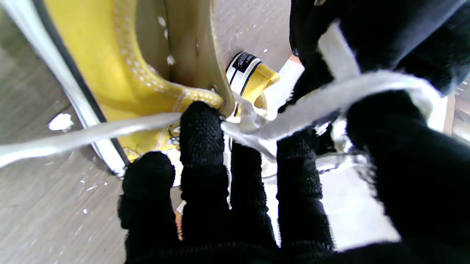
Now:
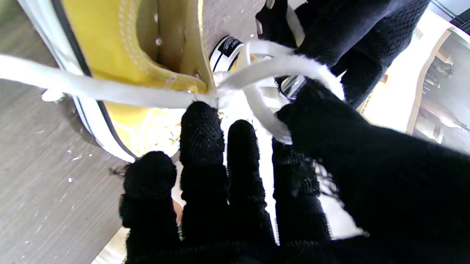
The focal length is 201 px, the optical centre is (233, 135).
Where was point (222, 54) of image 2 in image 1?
[237, 70]
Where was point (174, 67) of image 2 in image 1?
[187, 85]
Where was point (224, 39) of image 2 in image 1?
[238, 55]
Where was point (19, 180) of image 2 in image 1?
[29, 216]
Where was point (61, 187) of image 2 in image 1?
[76, 219]
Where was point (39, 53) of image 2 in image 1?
[43, 79]
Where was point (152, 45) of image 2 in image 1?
[163, 64]
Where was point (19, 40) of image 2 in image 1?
[18, 67]
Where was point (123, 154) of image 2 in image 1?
hidden
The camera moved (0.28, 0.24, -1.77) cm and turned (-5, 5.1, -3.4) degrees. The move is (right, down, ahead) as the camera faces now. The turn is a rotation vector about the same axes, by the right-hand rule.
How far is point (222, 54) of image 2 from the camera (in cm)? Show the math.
In image 1: (237, 70)
Lens distortion: small
With the camera's turn undone = (237, 70) rotated by (5, -5.1, 3.4) degrees = (223, 50)
Parallax in y = 50 - 54 = -4 px, too small to triangulate
Depth ≈ 27.3 cm
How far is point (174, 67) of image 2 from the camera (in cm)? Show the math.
In image 1: (187, 85)
Lens distortion: small
With the camera's turn undone = (187, 85) rotated by (5, -5.1, 3.4) degrees = (170, 61)
Parallax in y = 61 - 67 = -6 px, too small to triangulate
Depth ≈ 14.0 cm
